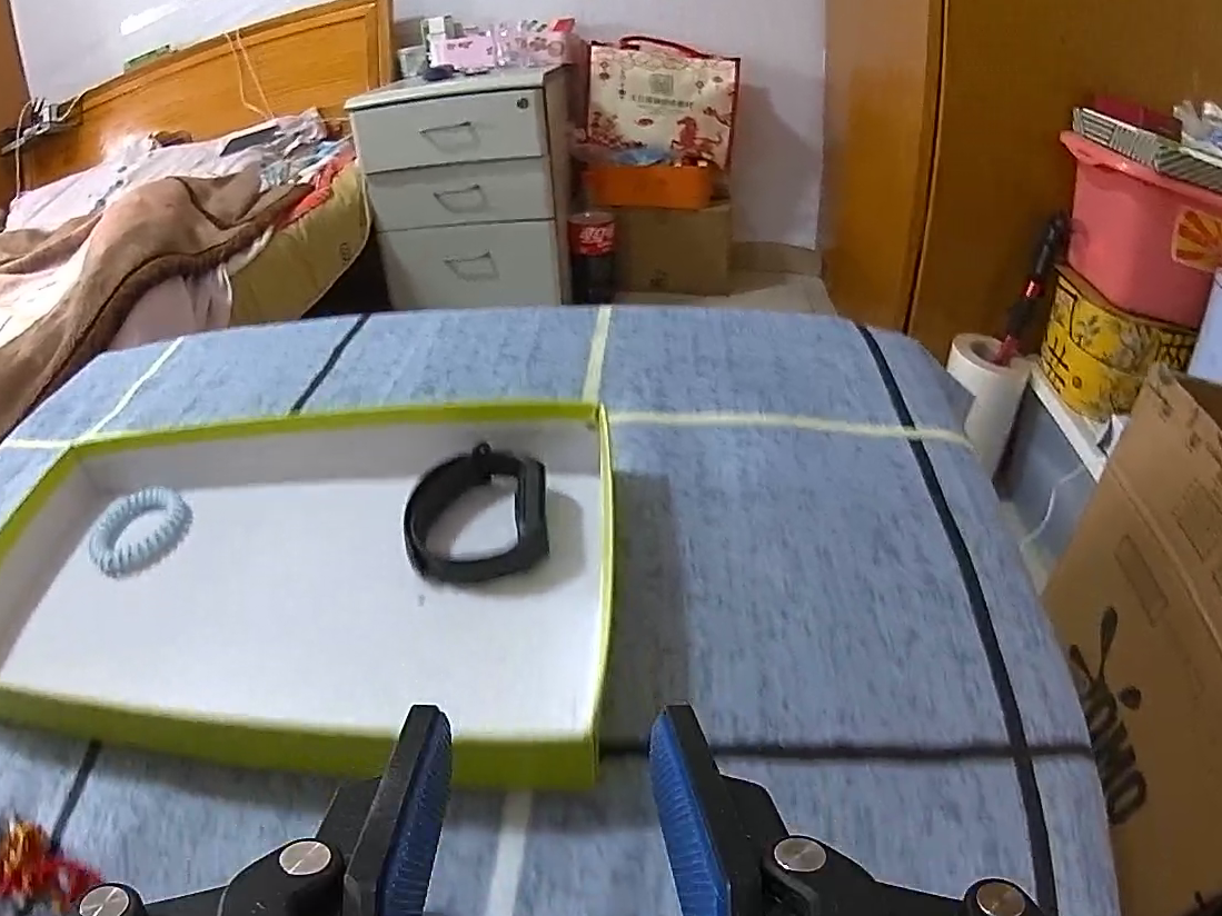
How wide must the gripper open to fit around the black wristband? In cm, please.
The black wristband: about 5.3 centimetres.
